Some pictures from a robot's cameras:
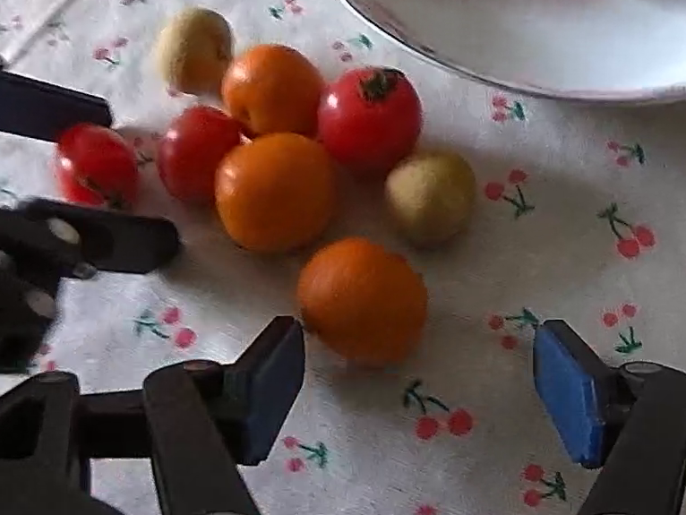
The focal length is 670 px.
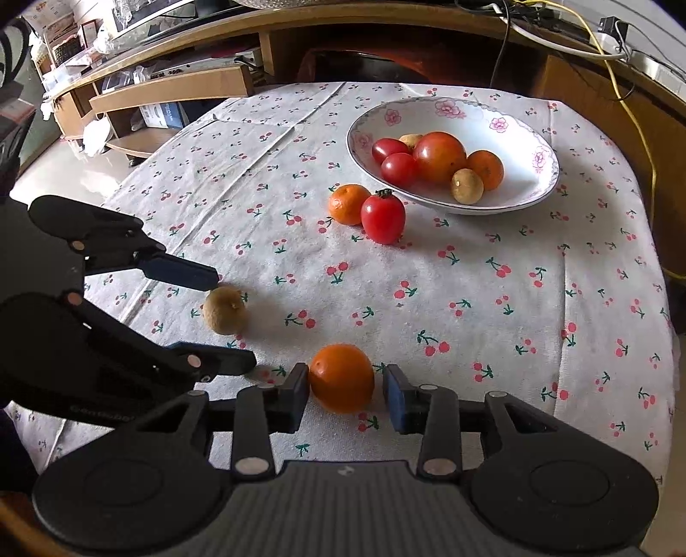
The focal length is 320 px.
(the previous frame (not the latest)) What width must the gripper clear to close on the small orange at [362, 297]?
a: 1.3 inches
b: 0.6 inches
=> a: 1.3 inches
